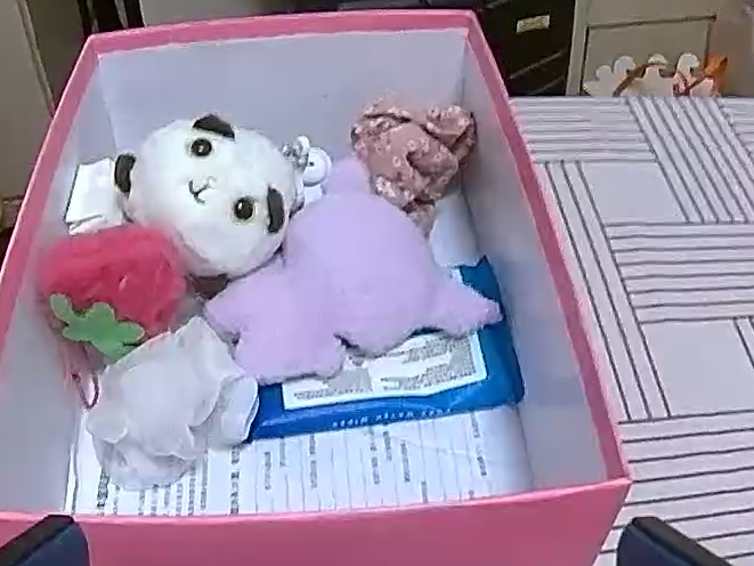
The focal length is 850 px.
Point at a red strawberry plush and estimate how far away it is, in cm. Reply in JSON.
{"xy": [108, 285], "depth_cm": 32.7}
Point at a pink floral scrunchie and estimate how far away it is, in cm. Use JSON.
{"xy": [411, 148], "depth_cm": 39.6}
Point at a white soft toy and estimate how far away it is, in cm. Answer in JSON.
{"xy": [210, 201], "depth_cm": 34.3}
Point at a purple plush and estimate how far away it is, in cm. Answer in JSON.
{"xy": [348, 297], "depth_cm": 36.6}
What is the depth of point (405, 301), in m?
0.37
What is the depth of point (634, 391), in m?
0.39
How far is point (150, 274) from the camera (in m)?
0.34
